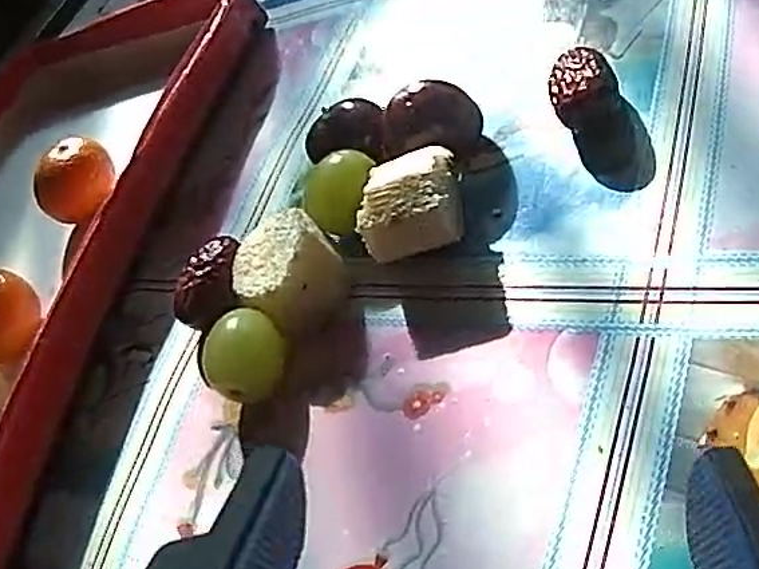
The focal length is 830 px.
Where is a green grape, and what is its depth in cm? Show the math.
Position in the image: (244, 352)
Edge pixels: (224, 395), (264, 315)
Size in the image = √((264 - 224)² + (395 - 315)²) = 89 px
Actual size ≈ 2.4 cm
Depth = focal length × actual size / size in the image = 830 × 2.4 / 89 = 22.4 cm
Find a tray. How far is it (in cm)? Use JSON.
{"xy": [139, 80], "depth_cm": 37.2}
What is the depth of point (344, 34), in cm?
31.9
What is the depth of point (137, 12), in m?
0.37
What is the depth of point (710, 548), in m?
0.10
